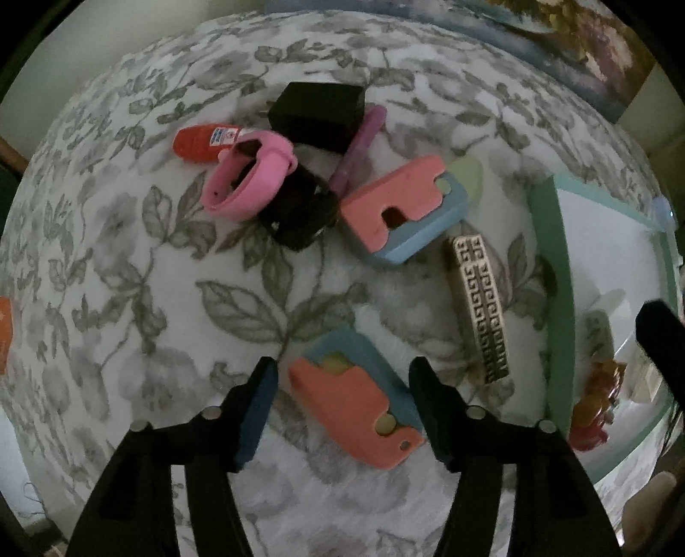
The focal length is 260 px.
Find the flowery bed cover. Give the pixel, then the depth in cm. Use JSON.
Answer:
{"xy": [129, 274], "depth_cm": 13.4}

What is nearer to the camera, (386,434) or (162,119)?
(386,434)

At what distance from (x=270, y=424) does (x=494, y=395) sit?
0.127 metres

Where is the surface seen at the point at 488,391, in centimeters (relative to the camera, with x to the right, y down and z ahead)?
(8.5, 5.6, 12.7)

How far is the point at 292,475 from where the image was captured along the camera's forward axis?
0.390 ft

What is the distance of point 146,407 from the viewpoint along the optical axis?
122 millimetres

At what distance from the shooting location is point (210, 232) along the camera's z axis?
138 millimetres

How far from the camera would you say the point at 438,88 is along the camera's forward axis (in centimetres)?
15.7

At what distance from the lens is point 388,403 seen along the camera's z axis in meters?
0.104

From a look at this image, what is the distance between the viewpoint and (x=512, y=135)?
5.98 inches

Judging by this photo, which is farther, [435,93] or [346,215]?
[435,93]

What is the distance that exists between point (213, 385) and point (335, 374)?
0.237ft

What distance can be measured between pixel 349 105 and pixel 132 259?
6.63 inches

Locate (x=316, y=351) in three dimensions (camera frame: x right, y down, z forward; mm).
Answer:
(-11, 25, 113)

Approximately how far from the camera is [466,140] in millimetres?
149

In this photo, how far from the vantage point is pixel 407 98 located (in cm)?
15.5

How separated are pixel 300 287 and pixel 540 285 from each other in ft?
0.497
